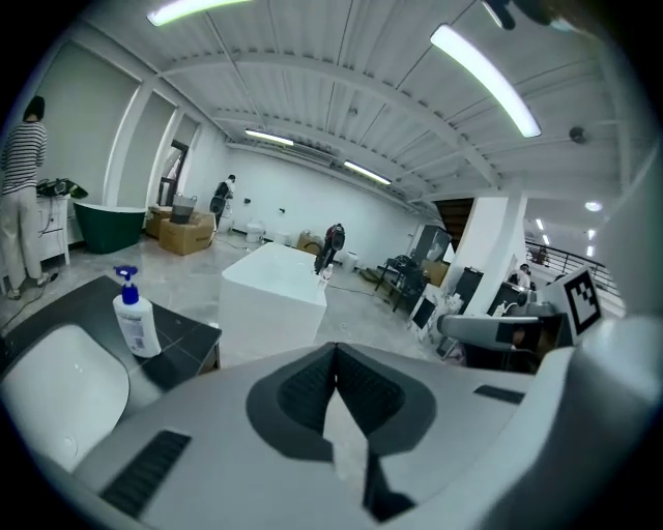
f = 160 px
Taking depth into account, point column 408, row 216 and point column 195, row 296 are 571 cm apart.
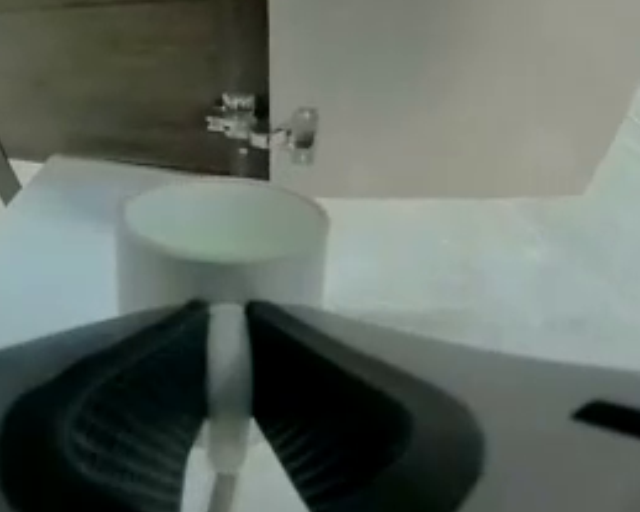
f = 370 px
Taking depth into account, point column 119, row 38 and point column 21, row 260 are 24 cm apart.
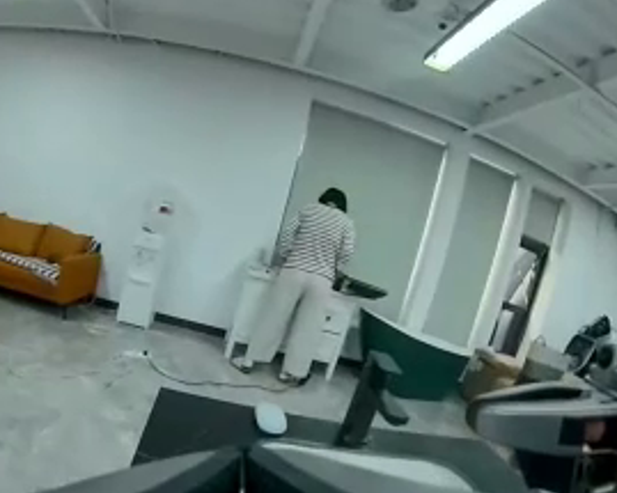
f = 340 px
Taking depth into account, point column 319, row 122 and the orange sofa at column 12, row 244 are 315 cm apart.
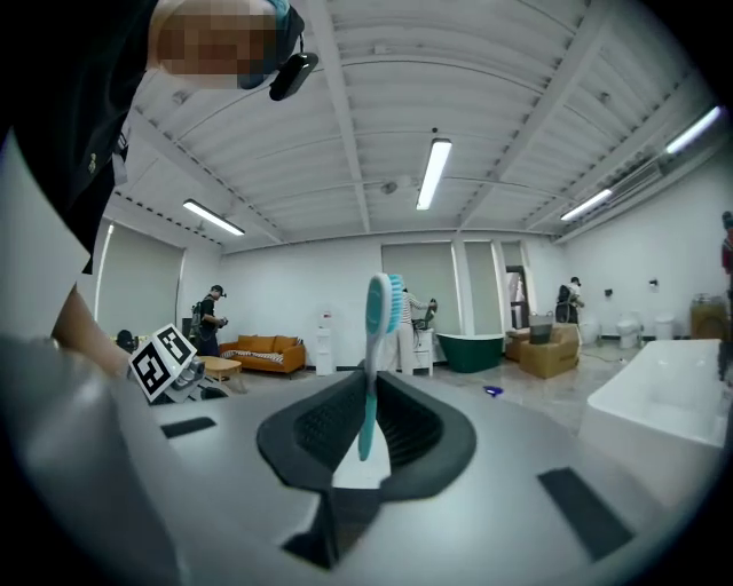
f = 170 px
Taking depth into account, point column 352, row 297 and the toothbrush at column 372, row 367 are 323 cm apart.
